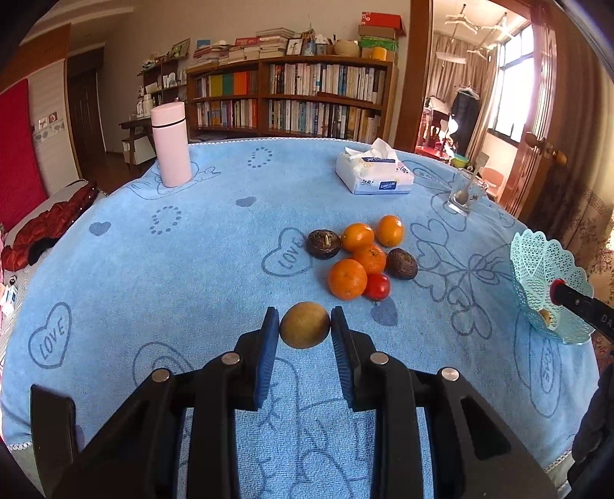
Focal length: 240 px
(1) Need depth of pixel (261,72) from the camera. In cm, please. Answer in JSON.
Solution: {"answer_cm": 116.9}
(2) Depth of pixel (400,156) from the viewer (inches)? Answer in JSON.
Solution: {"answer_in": 19.9}
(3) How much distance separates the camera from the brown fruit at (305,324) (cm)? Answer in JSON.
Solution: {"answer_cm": 11.8}
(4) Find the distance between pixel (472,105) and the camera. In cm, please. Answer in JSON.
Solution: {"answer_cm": 285.3}
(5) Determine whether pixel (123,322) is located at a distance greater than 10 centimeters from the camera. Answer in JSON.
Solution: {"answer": true}
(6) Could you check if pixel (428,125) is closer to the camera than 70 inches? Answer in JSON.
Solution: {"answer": false}
